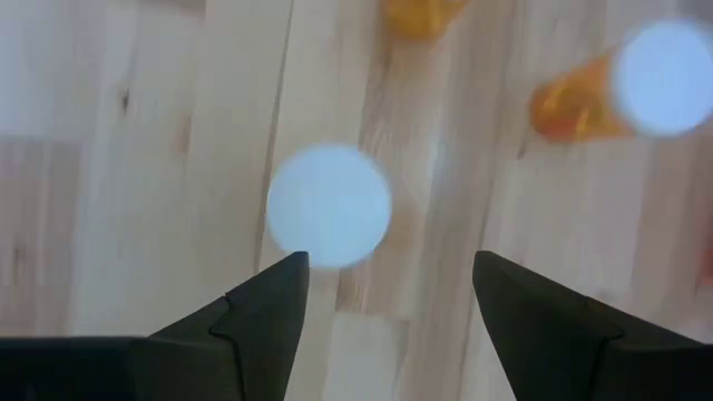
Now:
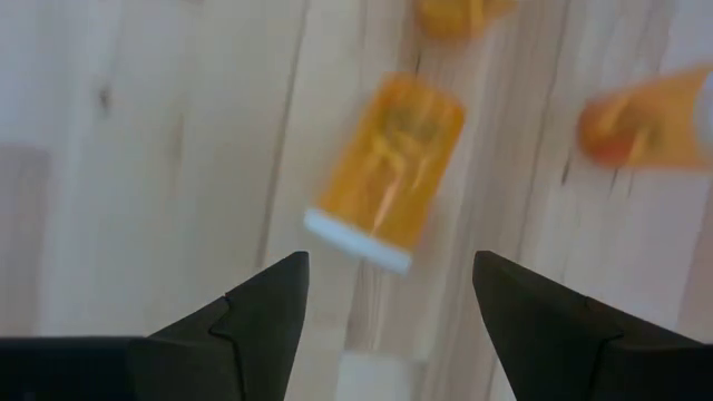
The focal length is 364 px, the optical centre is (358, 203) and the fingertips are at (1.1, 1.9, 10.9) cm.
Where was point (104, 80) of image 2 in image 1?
[123, 83]
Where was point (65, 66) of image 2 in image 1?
[90, 72]
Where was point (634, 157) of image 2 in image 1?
[579, 132]
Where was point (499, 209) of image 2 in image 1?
[466, 187]
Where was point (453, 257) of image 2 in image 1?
[427, 229]
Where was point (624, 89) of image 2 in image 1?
[565, 73]
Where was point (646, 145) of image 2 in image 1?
[588, 121]
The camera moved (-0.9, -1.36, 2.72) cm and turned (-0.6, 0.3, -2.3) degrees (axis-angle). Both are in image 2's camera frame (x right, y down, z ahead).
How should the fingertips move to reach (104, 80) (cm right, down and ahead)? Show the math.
Same point in image 1: (123, 83)
Lens distortion: small
Without the rotation = (123, 83) rotated by (0.6, -0.3, 2.3) degrees = (125, 69)
Shift in x = 125 - 104 = 21 px
Pixels from centre = 125 - 358 = -233 px
Depth = (focal length * move right - pixels from centre * move ahead) / shift = (364 * (-0.9) - (-233) * 2.72) / 21 = (-327.6 - (-633.76)) / 21 = 306.16 / 21 = 14.6 cm
Right of the camera = (x - centre x) * depth / focal length = (104 - 358) * 14.6 / 364 = -10.2 cm
Down from the camera = (y - centre y) * depth / focal length = (80 - 203) * 14.6 / 364 = -4.9 cm
Offset = (right, down, depth) - fingertips = (-10.2, -4.9, 14.6) - (1.1, 1.9, 10.9) = (-11.3, -6.8, 3.7) cm
Would closing now pinch that exact spot? no
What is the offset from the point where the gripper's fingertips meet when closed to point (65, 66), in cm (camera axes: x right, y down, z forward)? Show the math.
Same point in image 1: (90, 72)
Lens distortion: small
Without the rotation = (90, 72) rotated by (0.6, -0.3, 2.3) degrees = (92, 56)
Shift in x = 92 - 65 = 27 px
Pixels from centre = 92 - 358 = -266 px
Depth = (focal length * move right - pixels from centre * move ahead) / shift = (364 * (-0.9) - (-266) * 2.72) / 27 = (-327.6 - (-723.52)) / 27 = 395.92 / 27 = 14.7 cm
Right of the camera: about -12.0 cm
Down from the camera: about -5.6 cm
Offset = (right, down, depth) - fingertips = (-12.0, -5.6, 14.7) - (1.1, 1.9, 10.9) = (-13.1, -7.5, 3.8) cm
Would closing now pinch that exact spot? no
